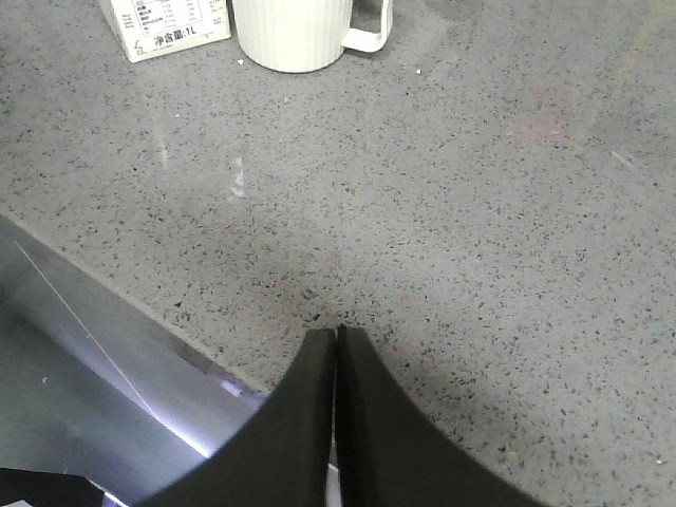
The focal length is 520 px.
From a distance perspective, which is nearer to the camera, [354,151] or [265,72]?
[354,151]

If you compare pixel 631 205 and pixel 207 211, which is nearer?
pixel 207 211

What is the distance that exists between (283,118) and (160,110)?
0.074 m

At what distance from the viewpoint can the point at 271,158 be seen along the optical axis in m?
0.300

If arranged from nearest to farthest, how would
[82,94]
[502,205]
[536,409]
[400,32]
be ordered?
[536,409]
[502,205]
[82,94]
[400,32]

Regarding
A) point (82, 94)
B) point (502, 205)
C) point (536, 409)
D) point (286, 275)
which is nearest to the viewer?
point (536, 409)

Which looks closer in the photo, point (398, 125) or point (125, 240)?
point (125, 240)

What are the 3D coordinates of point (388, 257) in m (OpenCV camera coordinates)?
(0.028, 0.008, 0.266)

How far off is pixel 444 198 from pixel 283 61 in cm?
13.6

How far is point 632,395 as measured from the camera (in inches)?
9.24

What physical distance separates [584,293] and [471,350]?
0.070 meters

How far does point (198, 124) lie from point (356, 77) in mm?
109

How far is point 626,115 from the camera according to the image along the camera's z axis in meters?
0.344

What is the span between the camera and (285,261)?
261mm

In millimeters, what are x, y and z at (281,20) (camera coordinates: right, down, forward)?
(-31, -131, 310)

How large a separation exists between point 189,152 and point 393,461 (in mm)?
260

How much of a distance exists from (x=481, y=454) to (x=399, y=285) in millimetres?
83

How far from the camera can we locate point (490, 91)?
1.138ft

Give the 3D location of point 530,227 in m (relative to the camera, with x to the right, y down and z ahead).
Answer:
(0.107, -0.007, 0.284)

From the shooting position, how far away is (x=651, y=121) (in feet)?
1.121

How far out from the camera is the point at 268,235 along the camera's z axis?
0.884 feet

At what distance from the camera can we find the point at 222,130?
0.309 metres

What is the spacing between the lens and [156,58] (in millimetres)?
338
